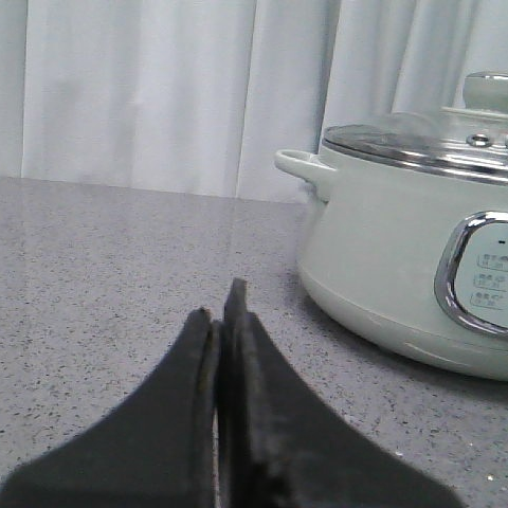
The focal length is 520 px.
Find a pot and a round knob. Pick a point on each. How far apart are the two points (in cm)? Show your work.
Pot: pixel (418, 266), depth ≈ 31.3 cm
Round knob: pixel (497, 94), depth ≈ 36.9 cm
Gap in the image plane ≈ 14.0 cm
Depth gap = 36.9 − 31.3 = 5.6 cm
Total distance = √(gap in the image plane² + depth gap²) = √(14.0² + 5.6²) = 15.1 cm
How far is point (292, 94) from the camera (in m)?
0.748
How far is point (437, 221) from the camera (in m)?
0.304
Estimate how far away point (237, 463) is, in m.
0.081
